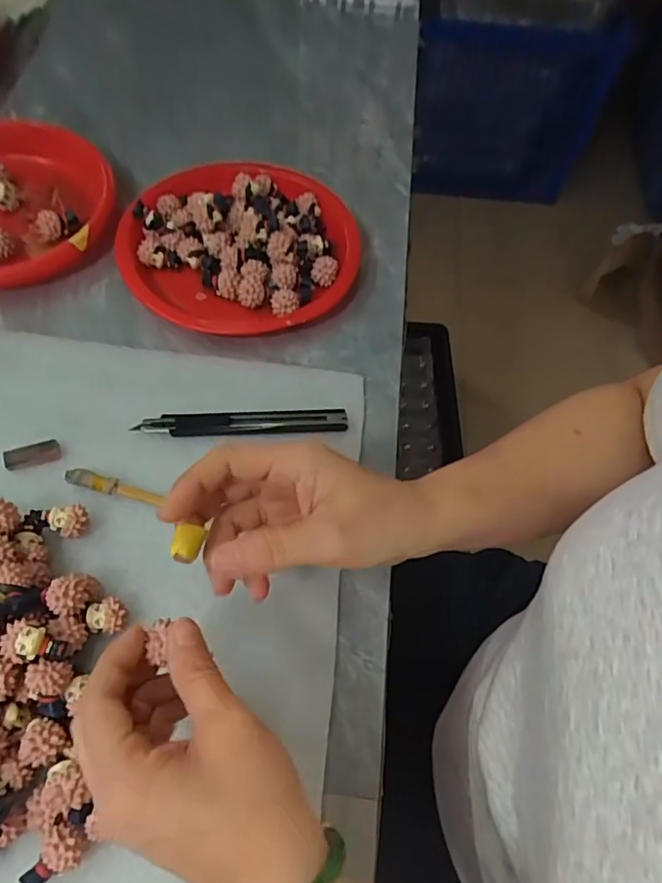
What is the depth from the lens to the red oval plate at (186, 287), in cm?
42.5
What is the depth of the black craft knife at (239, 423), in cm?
36.9
